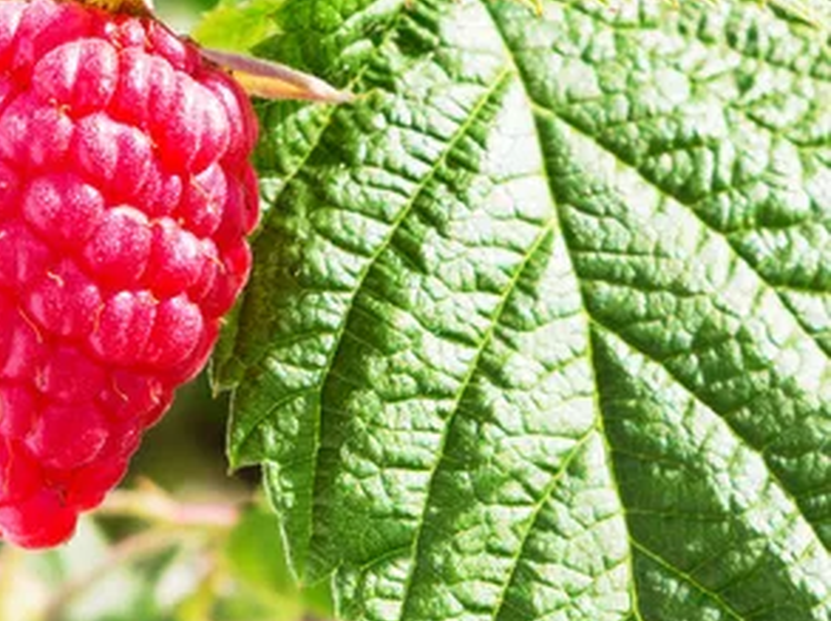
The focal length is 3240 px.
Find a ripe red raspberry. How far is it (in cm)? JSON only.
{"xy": [21, 245], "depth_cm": 14.1}
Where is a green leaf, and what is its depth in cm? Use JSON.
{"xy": [582, 472], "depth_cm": 14.7}
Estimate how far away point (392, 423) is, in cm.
14.6
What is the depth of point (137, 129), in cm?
14.0
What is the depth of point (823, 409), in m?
0.147
